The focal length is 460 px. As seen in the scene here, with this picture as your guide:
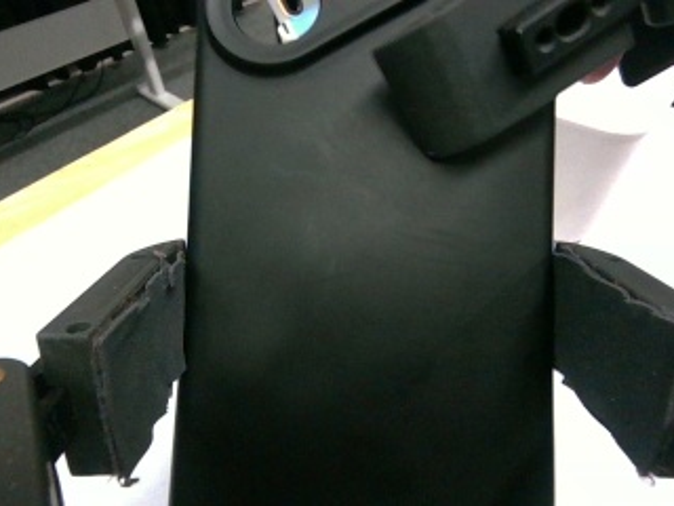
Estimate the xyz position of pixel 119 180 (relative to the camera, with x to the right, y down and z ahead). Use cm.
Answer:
(-19.3, -6.4, 39.9)

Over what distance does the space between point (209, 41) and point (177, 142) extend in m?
0.404

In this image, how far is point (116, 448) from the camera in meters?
0.068

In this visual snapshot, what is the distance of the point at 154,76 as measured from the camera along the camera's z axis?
1.700 metres

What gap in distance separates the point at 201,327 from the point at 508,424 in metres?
0.065

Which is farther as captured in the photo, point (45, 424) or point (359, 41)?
point (359, 41)

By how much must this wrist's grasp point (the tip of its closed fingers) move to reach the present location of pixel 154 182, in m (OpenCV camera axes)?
(-0.166, -0.064, 0.282)

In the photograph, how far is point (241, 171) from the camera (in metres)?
0.095

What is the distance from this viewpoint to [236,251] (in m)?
0.095

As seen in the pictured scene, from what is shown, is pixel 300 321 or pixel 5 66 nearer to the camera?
pixel 300 321

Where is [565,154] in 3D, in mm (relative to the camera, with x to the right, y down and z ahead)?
(133, -57, 269)

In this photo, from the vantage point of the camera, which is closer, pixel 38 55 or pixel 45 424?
pixel 45 424

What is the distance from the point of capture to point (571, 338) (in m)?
0.088

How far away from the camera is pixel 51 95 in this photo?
186.7 cm

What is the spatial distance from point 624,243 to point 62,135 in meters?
1.863

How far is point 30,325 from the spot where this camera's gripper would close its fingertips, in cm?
27.9

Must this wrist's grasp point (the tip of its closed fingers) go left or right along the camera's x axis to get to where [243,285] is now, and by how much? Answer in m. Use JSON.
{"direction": "left", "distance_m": 0.026}

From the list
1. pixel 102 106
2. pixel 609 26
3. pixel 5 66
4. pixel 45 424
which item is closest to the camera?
pixel 45 424

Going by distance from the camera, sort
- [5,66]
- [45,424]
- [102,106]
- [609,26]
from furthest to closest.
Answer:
[102,106] → [5,66] → [609,26] → [45,424]

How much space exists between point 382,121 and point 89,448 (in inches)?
3.00

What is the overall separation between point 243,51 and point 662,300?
0.289 feet

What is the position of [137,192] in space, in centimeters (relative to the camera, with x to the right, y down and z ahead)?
(-17.0, -5.1, 38.4)

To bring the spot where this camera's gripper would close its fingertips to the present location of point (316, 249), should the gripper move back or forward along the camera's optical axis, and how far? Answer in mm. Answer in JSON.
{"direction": "back", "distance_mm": 19}

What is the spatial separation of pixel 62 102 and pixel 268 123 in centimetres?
214.4

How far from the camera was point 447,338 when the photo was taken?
0.092 meters

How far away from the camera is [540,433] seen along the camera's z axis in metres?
0.092

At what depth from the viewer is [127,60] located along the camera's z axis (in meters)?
2.076
